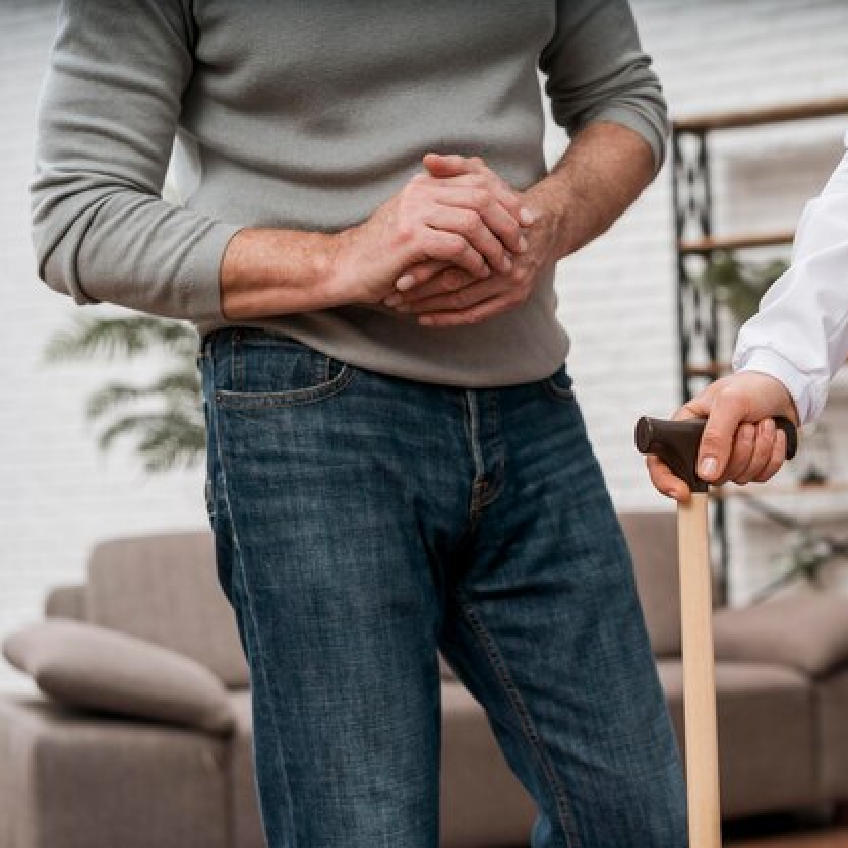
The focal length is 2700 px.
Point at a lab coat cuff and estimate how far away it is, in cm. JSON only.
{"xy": [785, 379], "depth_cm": 266.8}
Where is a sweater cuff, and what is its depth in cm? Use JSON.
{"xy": [204, 277], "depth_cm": 277.4}
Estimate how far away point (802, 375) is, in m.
2.677
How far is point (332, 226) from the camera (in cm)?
284.3
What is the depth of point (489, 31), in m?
2.905
